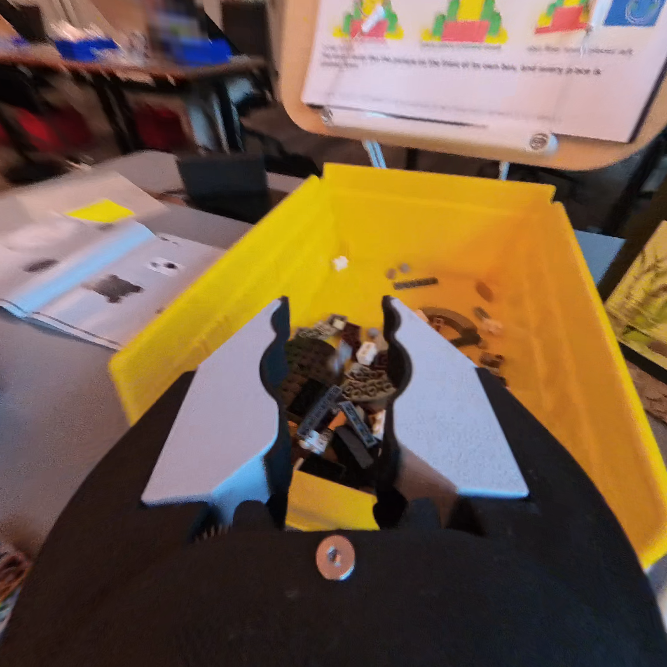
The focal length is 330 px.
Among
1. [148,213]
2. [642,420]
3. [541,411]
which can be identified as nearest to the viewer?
[642,420]

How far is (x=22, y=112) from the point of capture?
2831 mm

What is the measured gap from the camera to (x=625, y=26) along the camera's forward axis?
218 mm

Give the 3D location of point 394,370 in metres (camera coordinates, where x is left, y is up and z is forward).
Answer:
(-0.020, -0.012, 0.107)

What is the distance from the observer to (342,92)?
31.5cm

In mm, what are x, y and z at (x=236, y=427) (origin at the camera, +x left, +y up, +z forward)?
(22, -21, 77)

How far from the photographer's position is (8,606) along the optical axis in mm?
166

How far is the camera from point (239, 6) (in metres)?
2.456

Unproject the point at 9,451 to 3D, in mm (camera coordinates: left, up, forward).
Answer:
(215, -78, 230)

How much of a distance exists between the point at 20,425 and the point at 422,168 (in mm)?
2942

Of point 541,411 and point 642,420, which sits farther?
point 541,411

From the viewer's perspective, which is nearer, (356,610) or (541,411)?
(356,610)

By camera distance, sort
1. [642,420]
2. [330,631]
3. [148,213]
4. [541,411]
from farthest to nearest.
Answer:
[148,213] > [541,411] > [642,420] > [330,631]

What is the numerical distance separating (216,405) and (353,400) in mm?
159

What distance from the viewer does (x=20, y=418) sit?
9.79 inches

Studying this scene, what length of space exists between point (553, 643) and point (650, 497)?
0.098m

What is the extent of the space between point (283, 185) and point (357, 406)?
1.534 feet

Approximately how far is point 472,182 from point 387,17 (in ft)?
0.527

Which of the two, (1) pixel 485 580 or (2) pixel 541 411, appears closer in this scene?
(1) pixel 485 580

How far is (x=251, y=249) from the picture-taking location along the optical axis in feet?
0.760

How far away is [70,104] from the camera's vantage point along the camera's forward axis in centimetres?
302.9

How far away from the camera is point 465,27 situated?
0.259 meters

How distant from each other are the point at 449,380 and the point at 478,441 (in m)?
0.020
